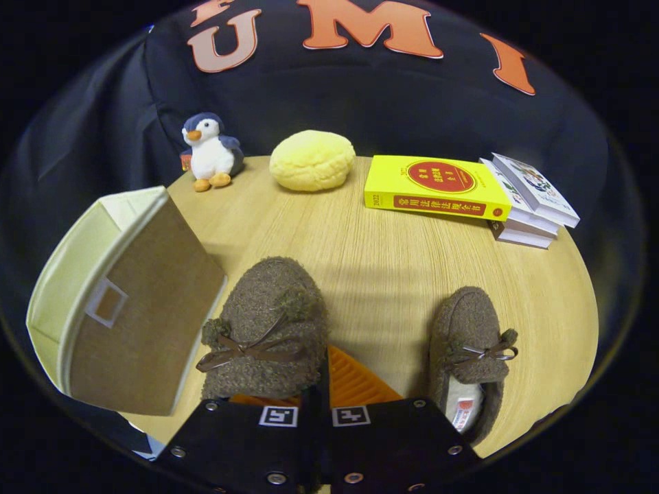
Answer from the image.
(1) How far apart are the thick yellow book at pixel 434,187 and the yellow bun-shaped cushion at pixel 312,160 in real space, point to point? Reply in plain English.
Solution: About 8.6 in, straight-line.
(2) Is it more than 8 in from the camera to the wooden table at pixel 379,254? Reply YES or NO.
Solution: YES
(3) Let me know the depth of the thick yellow book at pixel 434,187. Reply in plain English.
Solution: About 13.7 in from the camera.
